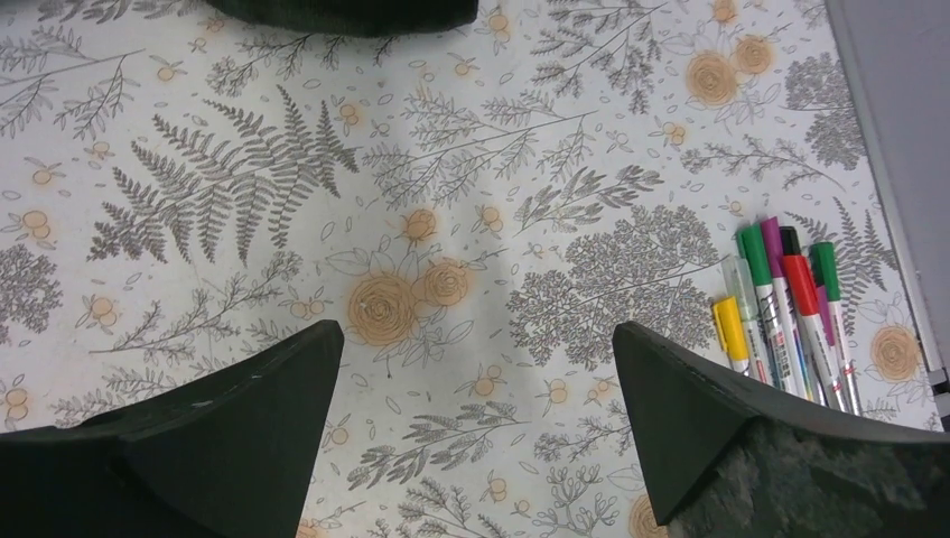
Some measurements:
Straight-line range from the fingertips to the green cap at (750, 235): 0.259 meters.
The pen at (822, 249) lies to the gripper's right.
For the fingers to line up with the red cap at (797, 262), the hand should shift 0.210 meters to the right.
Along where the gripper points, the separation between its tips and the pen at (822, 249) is 0.145 meters.
